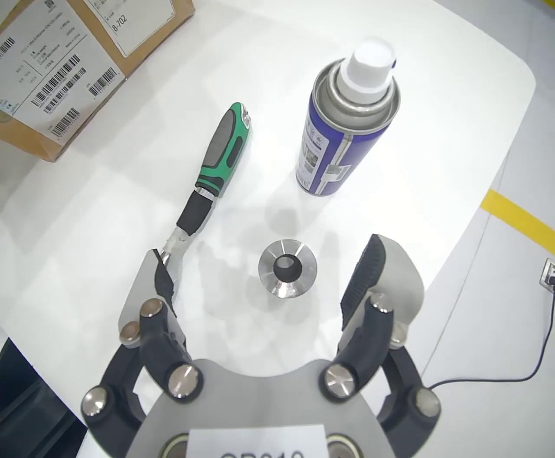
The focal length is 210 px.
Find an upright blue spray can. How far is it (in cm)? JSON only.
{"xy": [342, 133], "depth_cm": 10.1}
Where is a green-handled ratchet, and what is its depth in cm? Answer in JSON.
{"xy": [216, 165], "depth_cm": 16.9}
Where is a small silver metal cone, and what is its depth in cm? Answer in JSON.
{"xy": [287, 273], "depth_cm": 13.3}
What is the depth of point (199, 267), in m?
0.189
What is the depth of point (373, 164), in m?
0.190
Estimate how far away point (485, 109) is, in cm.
19.0
